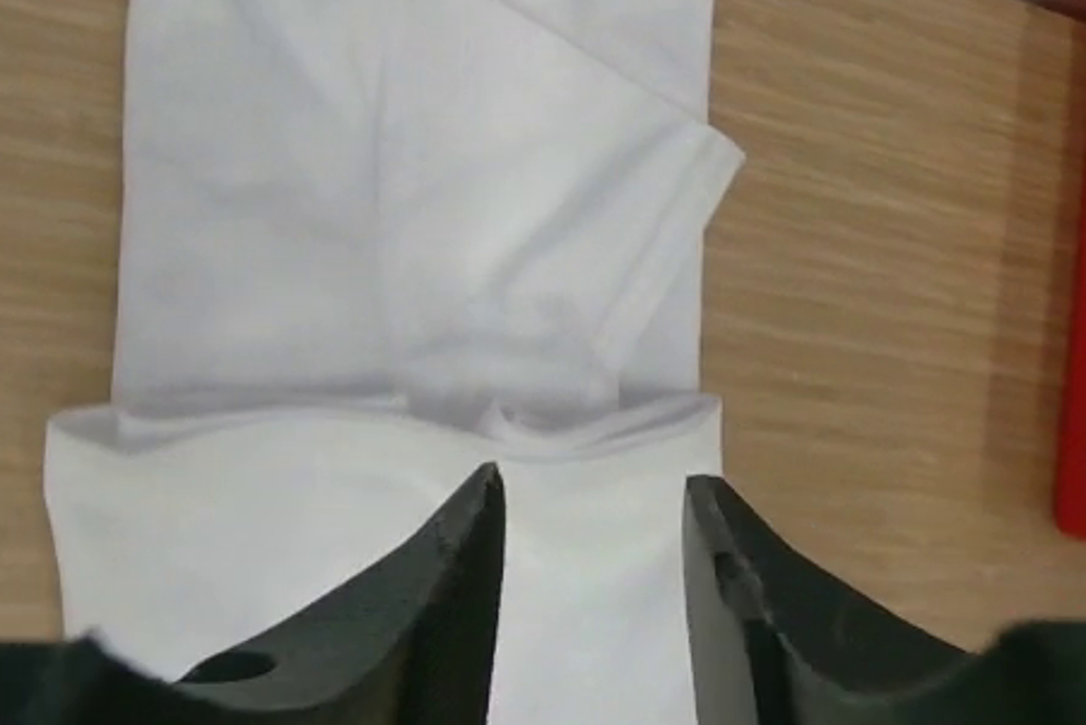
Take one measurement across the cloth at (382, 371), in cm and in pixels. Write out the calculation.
Actual size ~ 19.8 cm
Edges: (116, 359), (696, 386)
Apparent size = sqrt((696 - 116)**2 + (386 - 359)**2) = 581 px
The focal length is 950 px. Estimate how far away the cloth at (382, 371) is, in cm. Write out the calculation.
Depth = focal length * actual size / apparent size = 950 * 19.8 / 581 = 32.4 cm
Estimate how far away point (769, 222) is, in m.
0.383
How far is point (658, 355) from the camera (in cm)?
35.7
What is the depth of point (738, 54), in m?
0.381
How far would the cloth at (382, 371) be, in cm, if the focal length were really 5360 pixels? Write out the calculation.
Depth = focal length * actual size / apparent size = 5360 * 19.8 / 581 = 182.7 cm
